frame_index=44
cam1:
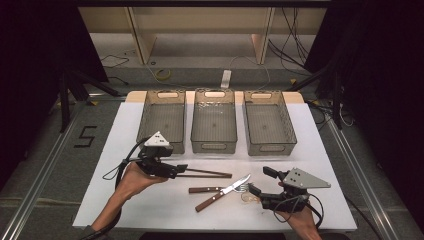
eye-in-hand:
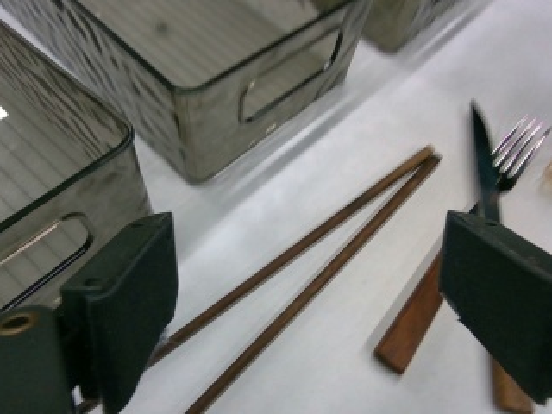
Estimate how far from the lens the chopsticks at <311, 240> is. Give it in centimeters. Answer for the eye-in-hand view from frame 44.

21.3 centimeters or so.

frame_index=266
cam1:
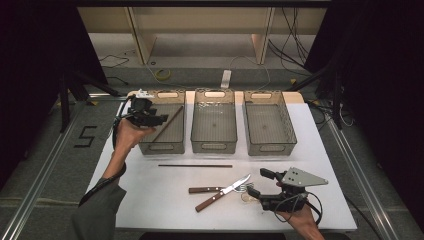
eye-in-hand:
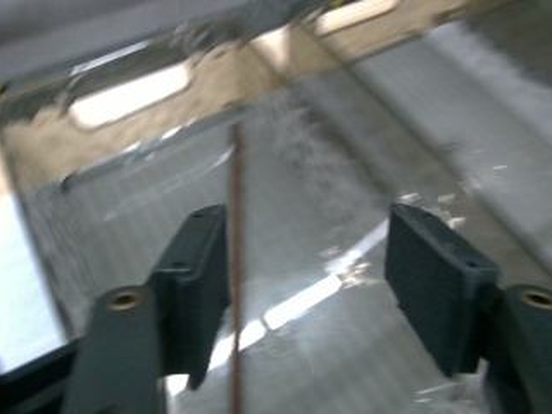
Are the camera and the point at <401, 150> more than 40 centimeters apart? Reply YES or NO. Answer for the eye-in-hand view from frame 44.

NO

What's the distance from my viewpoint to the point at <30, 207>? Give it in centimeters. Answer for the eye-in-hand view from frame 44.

Estimated at 12.6 centimeters.

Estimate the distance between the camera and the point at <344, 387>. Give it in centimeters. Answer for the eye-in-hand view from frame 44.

About 18.0 centimeters from the camera.

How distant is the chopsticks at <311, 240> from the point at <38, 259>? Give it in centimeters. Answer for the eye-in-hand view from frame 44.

Somewhere around 14.3 centimeters.

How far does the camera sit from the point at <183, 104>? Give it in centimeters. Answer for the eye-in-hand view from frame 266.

Around 28.9 centimeters.

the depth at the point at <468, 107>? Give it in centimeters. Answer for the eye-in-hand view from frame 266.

The camera is 30.6 centimeters from the point at <468, 107>.

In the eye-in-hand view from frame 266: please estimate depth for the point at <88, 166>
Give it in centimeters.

Around 27.8 centimeters.

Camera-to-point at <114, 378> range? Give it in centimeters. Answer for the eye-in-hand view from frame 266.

4.9 centimeters or so.

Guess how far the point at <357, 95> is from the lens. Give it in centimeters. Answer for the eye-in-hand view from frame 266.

I'd estimate 23.0 centimeters.

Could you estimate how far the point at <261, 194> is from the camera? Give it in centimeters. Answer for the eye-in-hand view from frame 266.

That's 26.4 centimeters.

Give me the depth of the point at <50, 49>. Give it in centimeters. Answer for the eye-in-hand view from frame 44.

Approximately 25.9 centimeters.

